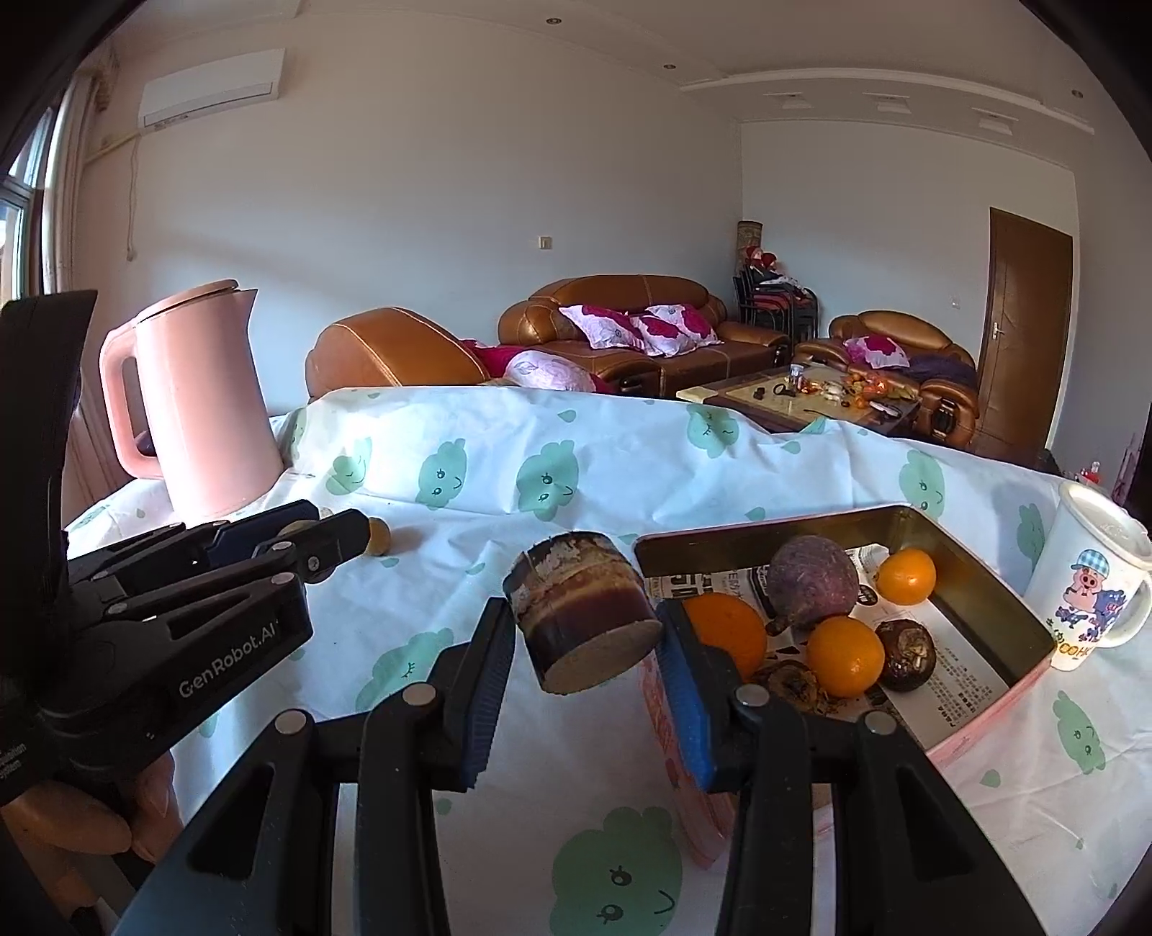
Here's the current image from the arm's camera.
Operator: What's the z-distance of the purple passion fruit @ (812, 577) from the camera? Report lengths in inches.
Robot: 7.3 in
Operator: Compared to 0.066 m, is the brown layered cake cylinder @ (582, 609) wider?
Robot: no
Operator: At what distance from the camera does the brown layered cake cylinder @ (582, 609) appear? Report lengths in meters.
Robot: 0.098 m
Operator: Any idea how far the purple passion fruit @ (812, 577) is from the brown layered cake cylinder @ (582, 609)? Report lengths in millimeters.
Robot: 140 mm
